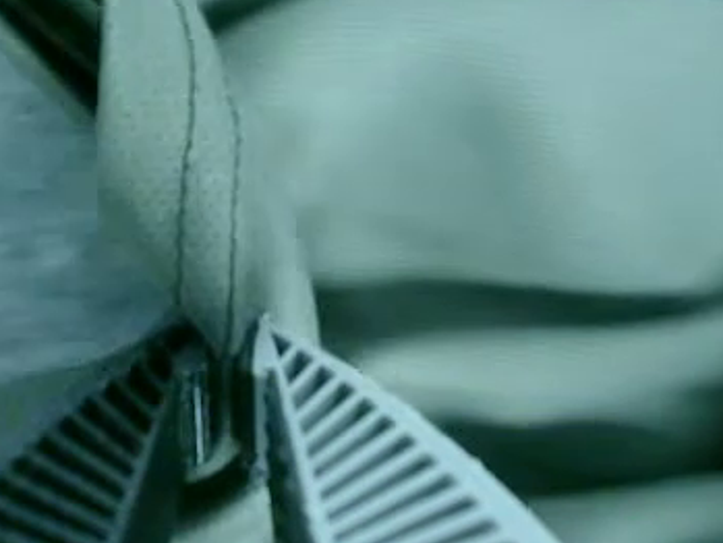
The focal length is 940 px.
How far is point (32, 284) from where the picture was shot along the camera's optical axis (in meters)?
0.186

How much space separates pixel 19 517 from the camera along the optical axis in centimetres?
8.8

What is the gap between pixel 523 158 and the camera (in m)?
0.178

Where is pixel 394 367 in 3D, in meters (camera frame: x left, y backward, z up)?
(-0.006, -0.178, -0.018)

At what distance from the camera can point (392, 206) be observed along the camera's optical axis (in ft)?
0.579

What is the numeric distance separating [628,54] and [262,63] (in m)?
0.070

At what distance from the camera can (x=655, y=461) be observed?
0.603ft

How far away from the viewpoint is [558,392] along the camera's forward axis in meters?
0.181

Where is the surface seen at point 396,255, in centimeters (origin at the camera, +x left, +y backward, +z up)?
(-0.7, -17.8, 0.3)

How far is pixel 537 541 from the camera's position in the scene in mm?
90

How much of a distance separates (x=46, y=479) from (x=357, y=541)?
1.27 inches

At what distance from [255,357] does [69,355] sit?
8.3cm

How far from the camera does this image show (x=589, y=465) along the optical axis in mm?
183

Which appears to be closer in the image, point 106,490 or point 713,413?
point 106,490

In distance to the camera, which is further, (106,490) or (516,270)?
(516,270)

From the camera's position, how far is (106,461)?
4.01 inches

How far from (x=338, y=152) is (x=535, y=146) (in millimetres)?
36

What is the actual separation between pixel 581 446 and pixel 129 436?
10.2cm

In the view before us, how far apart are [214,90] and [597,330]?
0.090 m

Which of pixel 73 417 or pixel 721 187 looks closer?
pixel 73 417

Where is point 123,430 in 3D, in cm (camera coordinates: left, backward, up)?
(2.7, -10.5, -1.8)
